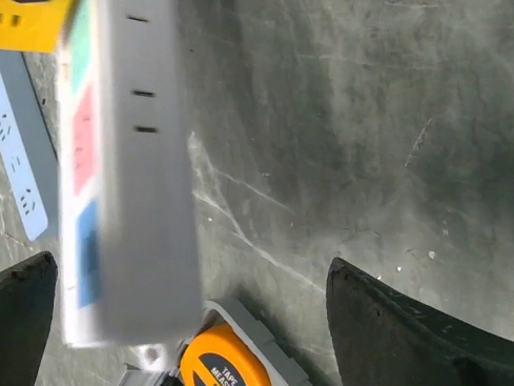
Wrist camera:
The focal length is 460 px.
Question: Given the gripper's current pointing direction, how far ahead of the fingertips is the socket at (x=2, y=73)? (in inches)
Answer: 10.1 inches

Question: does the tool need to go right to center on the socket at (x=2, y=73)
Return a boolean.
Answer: false

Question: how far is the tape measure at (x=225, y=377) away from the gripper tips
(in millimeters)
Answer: 117 millimeters

